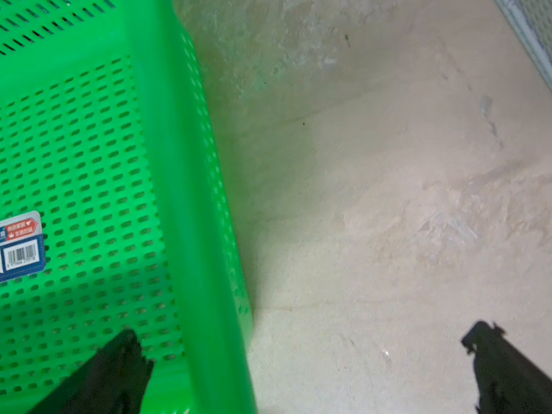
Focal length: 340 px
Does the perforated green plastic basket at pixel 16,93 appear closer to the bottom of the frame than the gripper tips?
No.
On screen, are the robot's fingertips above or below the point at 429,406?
In the frame, the robot's fingertips are above the point at 429,406.
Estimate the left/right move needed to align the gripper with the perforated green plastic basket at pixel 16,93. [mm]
Probably 195 millimetres to the left.
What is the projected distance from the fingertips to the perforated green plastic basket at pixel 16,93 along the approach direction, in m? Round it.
Around 0.16 metres forward.
